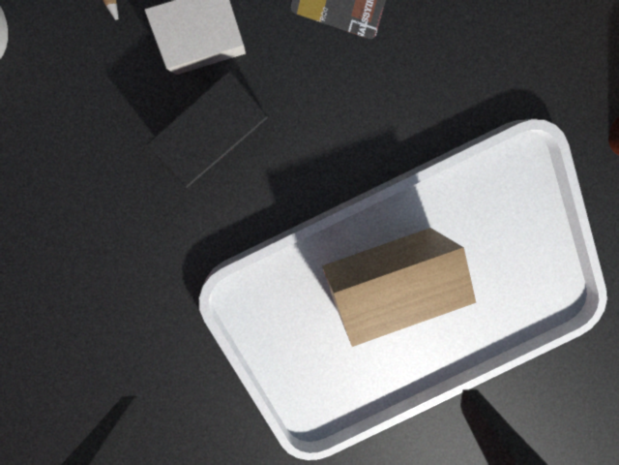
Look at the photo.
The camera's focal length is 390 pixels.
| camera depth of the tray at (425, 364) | 12.0 inches |
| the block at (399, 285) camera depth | 9.1 inches |
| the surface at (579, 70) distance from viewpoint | 10.3 inches |
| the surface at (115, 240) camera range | 10.1 inches |
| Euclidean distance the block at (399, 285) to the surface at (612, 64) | 8.3 inches |
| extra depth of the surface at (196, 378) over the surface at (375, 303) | 2.2 inches |
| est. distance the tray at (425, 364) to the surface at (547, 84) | 8.5 inches |
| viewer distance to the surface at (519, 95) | 10.3 inches |
